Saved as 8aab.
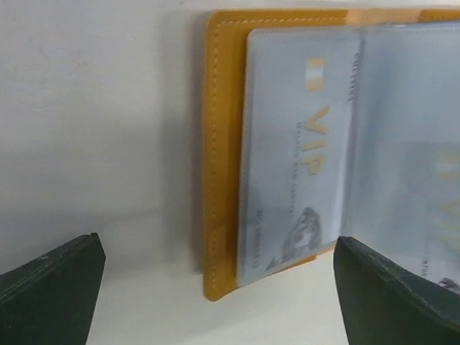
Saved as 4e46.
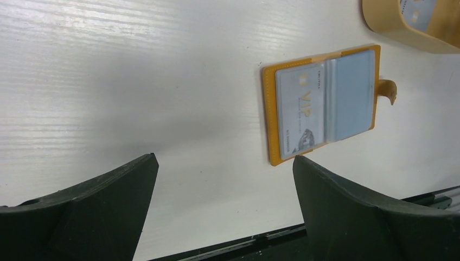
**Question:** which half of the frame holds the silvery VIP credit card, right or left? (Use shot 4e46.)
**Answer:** Right.

